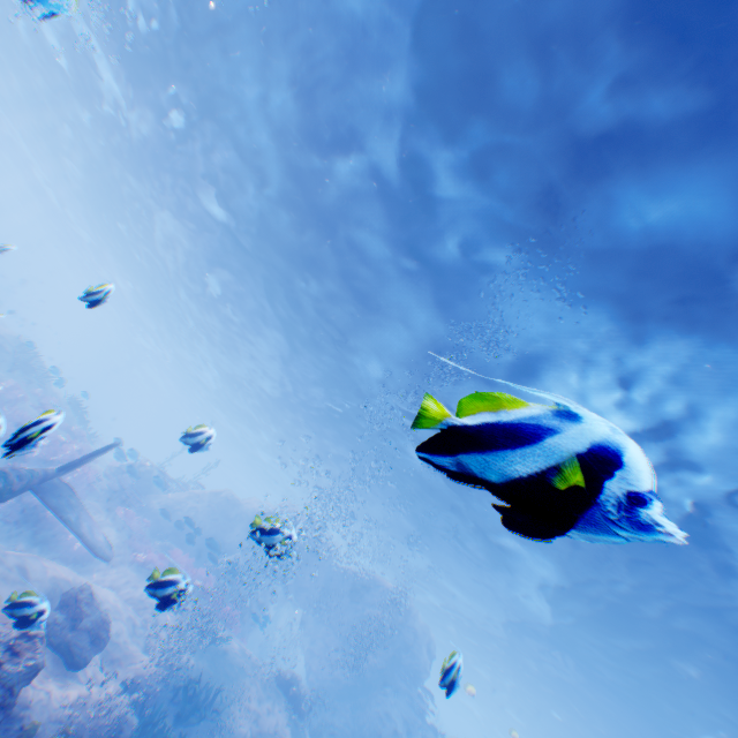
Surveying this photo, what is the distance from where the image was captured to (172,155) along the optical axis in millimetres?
17766

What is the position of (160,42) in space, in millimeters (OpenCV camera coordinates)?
(-7712, -12112, 13672)

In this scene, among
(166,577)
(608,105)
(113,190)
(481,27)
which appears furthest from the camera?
(113,190)

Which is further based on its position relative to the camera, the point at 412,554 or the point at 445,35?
the point at 412,554

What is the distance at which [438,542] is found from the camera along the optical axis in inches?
902

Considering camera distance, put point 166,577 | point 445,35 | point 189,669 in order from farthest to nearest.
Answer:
point 189,669 > point 445,35 > point 166,577

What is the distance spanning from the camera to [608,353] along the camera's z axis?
913 cm

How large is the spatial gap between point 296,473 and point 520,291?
31.9 meters

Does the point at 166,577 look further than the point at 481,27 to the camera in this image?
No

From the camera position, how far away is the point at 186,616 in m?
14.3

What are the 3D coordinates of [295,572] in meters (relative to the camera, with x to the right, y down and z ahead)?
(-4.54, 12.62, 22.88)

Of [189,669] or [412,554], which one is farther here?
[412,554]

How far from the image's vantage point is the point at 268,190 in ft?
47.3

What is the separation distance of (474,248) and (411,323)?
3939 mm

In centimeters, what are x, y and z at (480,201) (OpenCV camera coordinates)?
(275, -414, 911)

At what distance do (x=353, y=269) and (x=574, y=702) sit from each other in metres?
29.4

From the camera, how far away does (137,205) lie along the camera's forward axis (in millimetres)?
24516

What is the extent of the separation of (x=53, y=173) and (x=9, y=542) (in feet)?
117

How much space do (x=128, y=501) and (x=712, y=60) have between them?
2406cm

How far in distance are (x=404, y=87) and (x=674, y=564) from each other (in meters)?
15.7

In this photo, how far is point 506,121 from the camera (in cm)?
778

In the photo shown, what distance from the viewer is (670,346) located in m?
8.12

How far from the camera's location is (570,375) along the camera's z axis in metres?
10.2
